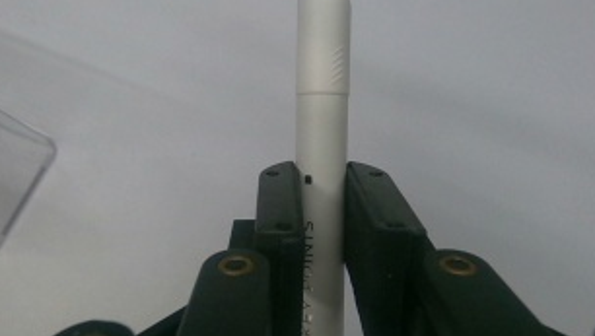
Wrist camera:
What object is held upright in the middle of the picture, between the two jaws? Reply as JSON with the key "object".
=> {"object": "pen"}
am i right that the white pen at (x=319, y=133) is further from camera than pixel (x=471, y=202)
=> No
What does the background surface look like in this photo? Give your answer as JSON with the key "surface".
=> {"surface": "plain, pale grey-white"}
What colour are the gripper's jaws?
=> Black or very dark
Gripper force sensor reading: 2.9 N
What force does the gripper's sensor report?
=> The gripper's force sensor reports 2.9 N.
